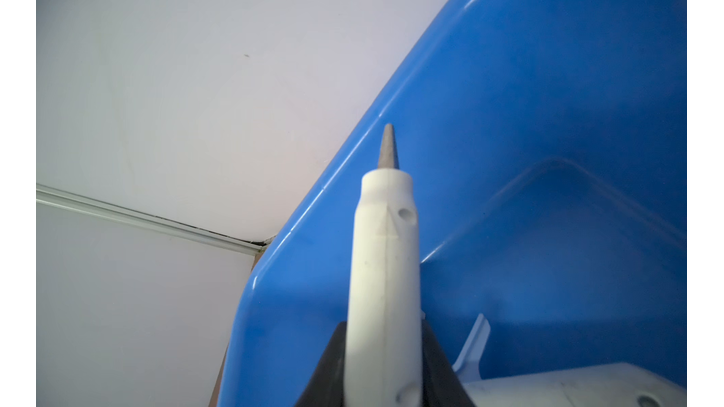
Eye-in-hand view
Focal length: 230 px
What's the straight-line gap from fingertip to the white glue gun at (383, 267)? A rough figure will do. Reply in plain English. Something like 43 mm.
